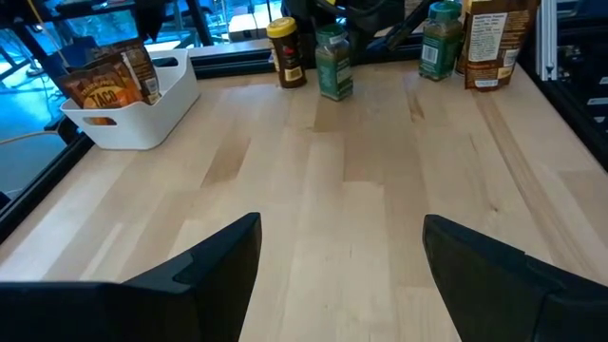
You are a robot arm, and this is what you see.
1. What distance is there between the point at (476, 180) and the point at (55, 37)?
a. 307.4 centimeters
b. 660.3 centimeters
a
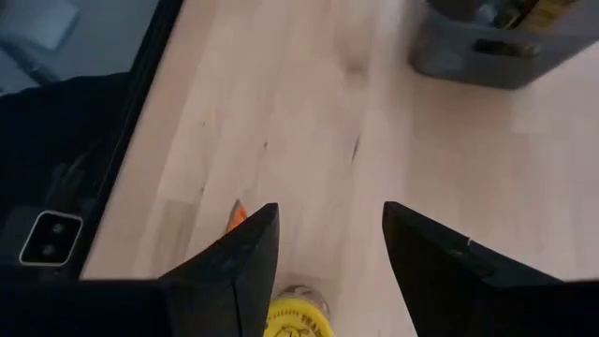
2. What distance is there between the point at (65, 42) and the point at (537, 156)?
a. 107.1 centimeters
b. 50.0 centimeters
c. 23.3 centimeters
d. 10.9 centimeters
b
